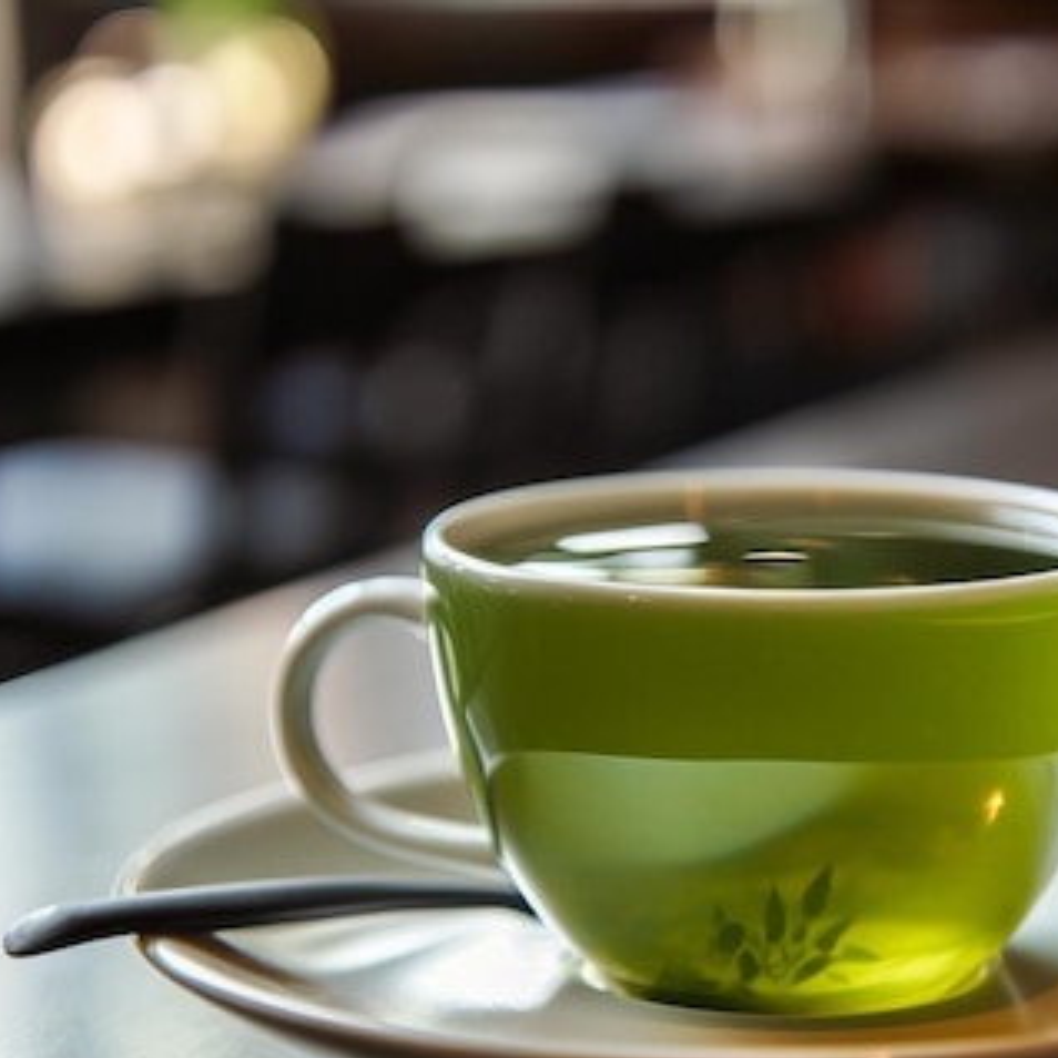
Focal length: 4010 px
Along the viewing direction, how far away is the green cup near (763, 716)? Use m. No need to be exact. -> 0.48 m.
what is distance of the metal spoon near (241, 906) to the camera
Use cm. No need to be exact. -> 50 cm.
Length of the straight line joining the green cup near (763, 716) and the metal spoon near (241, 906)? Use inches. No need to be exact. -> 3 in.
